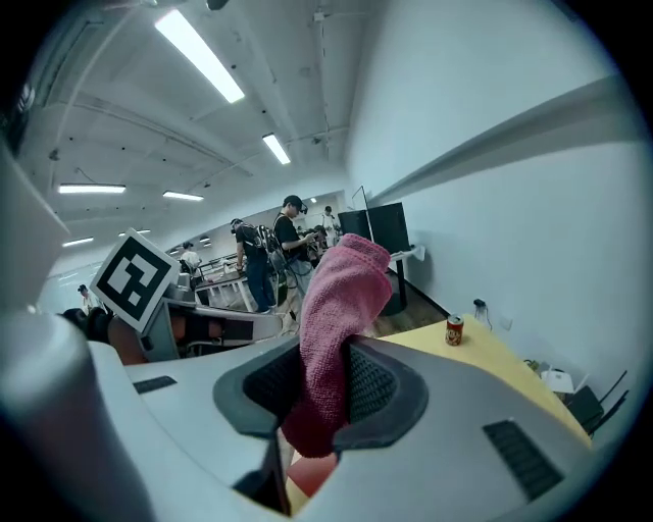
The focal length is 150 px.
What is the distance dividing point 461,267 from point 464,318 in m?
0.88

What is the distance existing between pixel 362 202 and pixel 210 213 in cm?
500.0

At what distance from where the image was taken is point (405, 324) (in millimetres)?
1470

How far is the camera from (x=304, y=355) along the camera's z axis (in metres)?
0.08

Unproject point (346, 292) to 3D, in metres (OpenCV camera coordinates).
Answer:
(0.014, 0.023, 0.103)

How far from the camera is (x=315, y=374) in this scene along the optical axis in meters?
0.07

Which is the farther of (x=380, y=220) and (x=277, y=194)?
(x=277, y=194)

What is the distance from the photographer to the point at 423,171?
1249 mm

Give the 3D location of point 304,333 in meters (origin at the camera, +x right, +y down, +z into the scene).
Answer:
(-0.013, 0.045, 0.087)

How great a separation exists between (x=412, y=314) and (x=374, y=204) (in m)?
2.09

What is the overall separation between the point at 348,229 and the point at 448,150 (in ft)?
3.01

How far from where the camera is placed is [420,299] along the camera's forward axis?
5.907 ft

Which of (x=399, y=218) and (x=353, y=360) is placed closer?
(x=353, y=360)

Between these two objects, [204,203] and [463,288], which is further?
[204,203]

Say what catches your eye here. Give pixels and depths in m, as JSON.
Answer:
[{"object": "pink cloth", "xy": [341, 296], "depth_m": 0.101}]

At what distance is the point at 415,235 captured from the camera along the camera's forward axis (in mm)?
1750

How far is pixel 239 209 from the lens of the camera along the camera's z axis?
4.51 metres

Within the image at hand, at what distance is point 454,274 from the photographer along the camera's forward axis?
3.782ft
